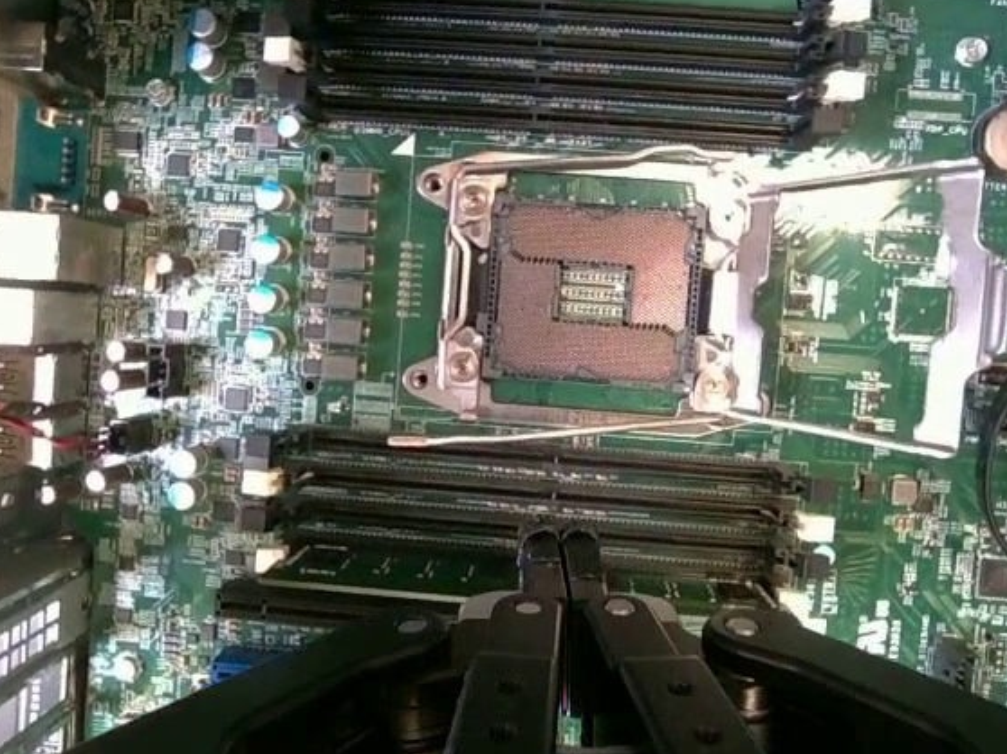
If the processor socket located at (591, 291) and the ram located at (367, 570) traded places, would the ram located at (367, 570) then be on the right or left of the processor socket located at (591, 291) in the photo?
right
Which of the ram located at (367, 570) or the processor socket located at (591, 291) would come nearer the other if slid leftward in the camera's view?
the processor socket
